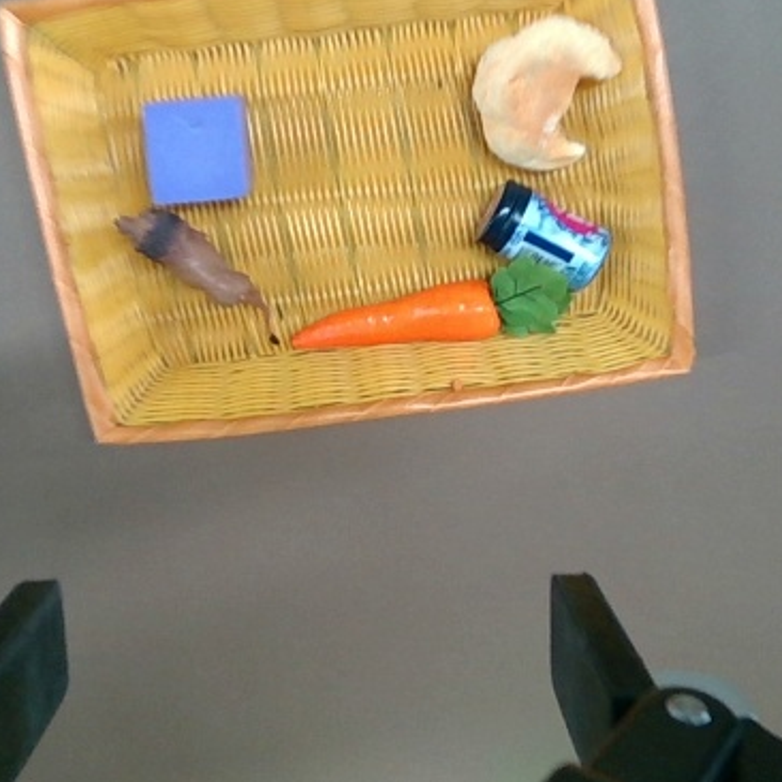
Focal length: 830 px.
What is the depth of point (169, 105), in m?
0.503
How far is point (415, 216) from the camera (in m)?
0.572
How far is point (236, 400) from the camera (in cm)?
54.7
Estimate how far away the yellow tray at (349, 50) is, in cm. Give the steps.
Actual size ≈ 39.5 cm
Edges: (42, 231), (675, 140)
Size in the image = √((675 - 42)² + (231 - 140)²) = 640 px
Distance = focal length · actual size / size in the image = 830 · 39.5 / 640 = 51.2 cm
